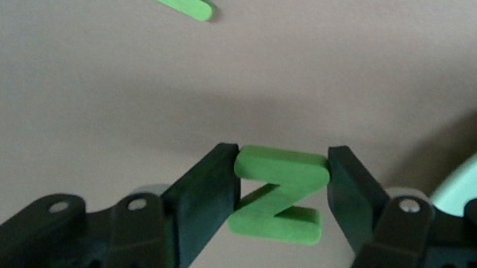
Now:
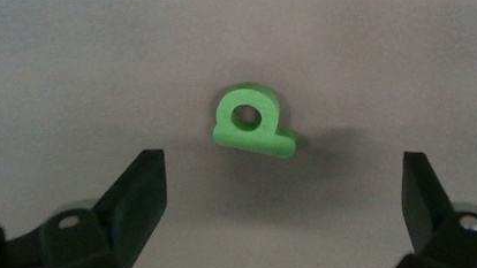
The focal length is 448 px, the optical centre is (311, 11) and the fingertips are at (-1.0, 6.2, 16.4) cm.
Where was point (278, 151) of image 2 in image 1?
[195, 12]
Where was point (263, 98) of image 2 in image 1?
out of view
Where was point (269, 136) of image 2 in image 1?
out of view
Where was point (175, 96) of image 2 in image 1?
out of view
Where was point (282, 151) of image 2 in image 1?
[199, 13]
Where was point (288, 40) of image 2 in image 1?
out of view
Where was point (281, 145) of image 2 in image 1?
[199, 8]
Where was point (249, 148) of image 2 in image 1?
[170, 4]
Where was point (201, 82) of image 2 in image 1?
out of view
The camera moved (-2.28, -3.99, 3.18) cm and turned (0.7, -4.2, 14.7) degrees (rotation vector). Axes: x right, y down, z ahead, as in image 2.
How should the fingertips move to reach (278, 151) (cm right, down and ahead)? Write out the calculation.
In image 1: (195, 12)
Lens distortion: small
Without the rotation = (195, 12) rotated by (-0.7, 4.2, -14.7) degrees = (234, 42)
Parallax in y = 42 - 151 = -109 px
Pixels from centre = 42 - 11 = 31 px
Depth = (focal length · move down - pixels from centre · move ahead) / parallax = (448 · (-3.99) - 31 · 3.18) / (-109) = (-1787.52 - 98.58) / (-109) = -1886.1 / (-109) = 17.3 cm
Right of the camera = (x - centre x) · depth / focal length = (278 - 311) · 17.3 / 448 = -1.3 cm
Down from the camera = (y - centre y) · depth / focal length = (151 - 11) · 17.3 / 448 = 5.4 cm
Offset = (right, down, depth) - fingertips = (-1.3, 5.4, 17.3) - (-1.0, 6.2, 16.4) = (-0.3, -0.8, 0.9) cm
If I closed now, would that point be between the fingertips? maybe
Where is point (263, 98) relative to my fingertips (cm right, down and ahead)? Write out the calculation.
In image 1: out of view, so can't triangulate
Estimated depth ≈ 17.0 cm
Right of the camera = (x - centre x) · depth / focal length = (263 - 311) · 17.0 / 448 = -1.8 cm
Down from the camera = (y - centre y) · depth / focal length = (98 - 11) · 17.0 / 448 = 3.3 cm
Offset = (right, down, depth) - fingertips = (-1.8, 3.3, 17.0) - (-1.0, 6.2, 16.4) = (-0.8, -2.9, 0.6) cm
If I closed now, would that point be between the fingertips? no
